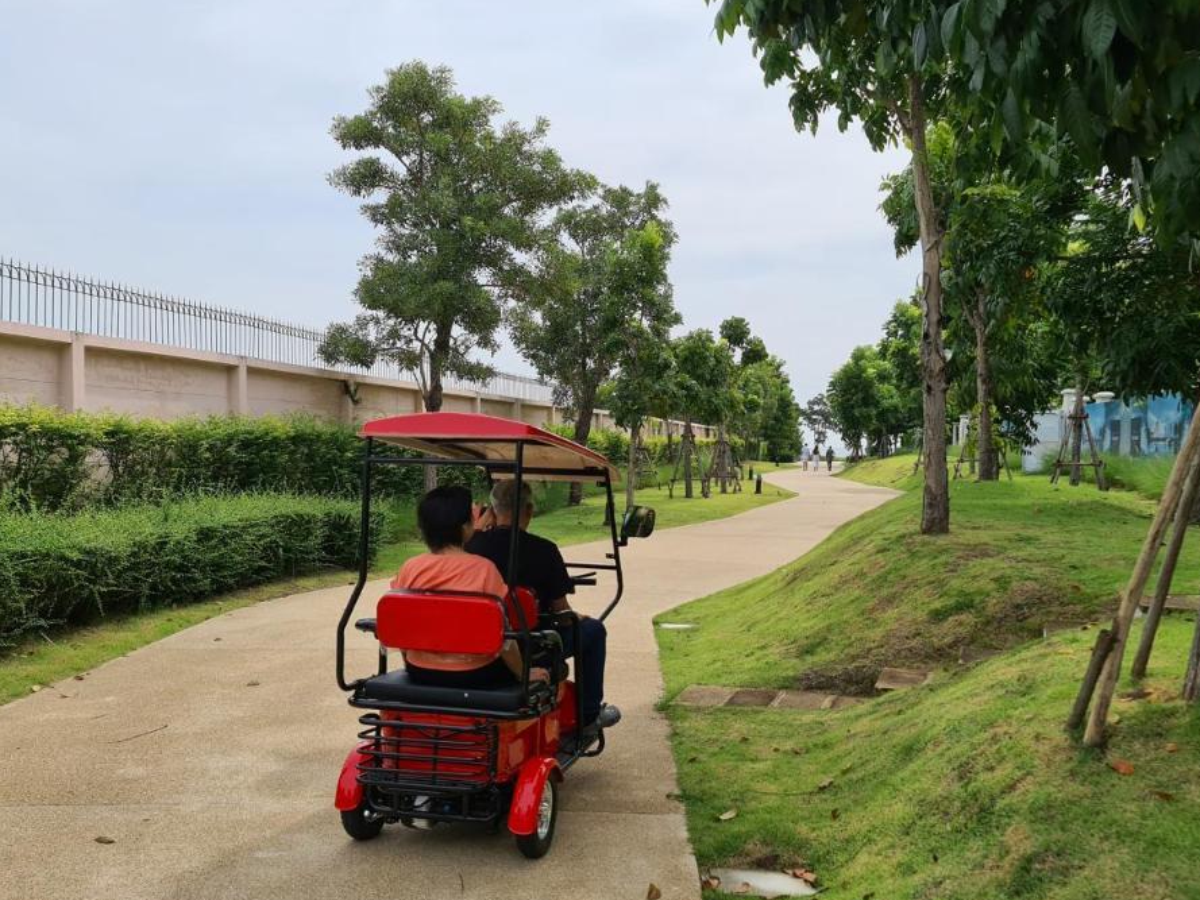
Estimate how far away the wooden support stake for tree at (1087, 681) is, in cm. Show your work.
Opposite edges: (1110, 626), (1070, 734)
Real span ≈ 45.4 cm
Span in pixels = sqrt((1110 - 1070)^2 + (734 - 626)^2) = 115 px
Focal length ≈ 1080 px
Depth = focal length * real span / span in pixels = 1080 * 45.4 / 115 = 426.4 cm
